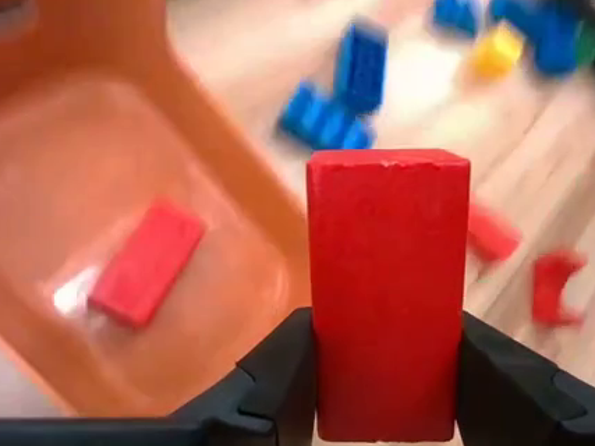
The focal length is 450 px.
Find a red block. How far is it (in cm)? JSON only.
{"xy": [388, 291], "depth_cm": 8.7}
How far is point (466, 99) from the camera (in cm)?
41.1
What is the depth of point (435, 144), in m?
0.380
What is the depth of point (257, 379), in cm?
6.8
